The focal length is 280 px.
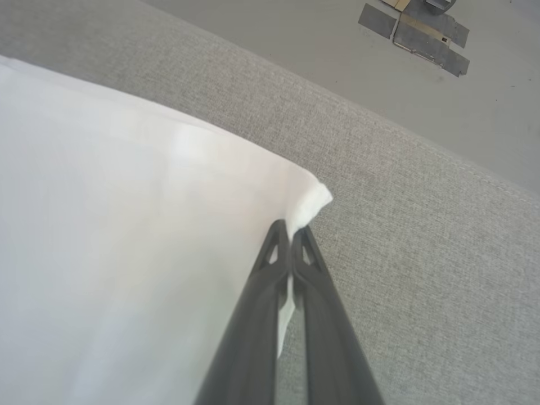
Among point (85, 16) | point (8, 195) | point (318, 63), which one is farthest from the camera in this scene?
point (318, 63)

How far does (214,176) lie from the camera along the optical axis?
0.134 m

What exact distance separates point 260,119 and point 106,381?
0.135 metres

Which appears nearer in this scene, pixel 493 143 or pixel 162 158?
pixel 162 158

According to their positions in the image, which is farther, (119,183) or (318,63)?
(318,63)

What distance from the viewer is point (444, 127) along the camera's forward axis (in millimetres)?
489

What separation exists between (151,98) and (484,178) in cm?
19.0

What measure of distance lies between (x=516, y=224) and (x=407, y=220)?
0.075m

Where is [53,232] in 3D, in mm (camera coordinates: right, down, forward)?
(-92, 13, 119)

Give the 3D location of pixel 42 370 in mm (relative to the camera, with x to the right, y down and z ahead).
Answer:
(-92, 68, 111)

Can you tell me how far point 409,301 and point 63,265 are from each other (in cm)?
15.7

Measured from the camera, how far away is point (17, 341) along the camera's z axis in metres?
0.111

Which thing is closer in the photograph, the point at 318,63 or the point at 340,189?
the point at 340,189

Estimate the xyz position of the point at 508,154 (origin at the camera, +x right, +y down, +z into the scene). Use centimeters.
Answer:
(45.4, -9.1, 50.1)

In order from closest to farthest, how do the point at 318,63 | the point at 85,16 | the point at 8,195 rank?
the point at 8,195 → the point at 85,16 → the point at 318,63

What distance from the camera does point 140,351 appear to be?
114mm

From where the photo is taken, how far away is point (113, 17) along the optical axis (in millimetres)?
149

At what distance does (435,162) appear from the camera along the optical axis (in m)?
0.155

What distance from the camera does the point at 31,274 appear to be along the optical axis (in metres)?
0.114

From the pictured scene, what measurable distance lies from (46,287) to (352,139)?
158 mm

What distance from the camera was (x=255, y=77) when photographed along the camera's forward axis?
152 millimetres

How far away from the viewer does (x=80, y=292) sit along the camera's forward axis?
11.6cm

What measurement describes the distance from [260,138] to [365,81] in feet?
1.379
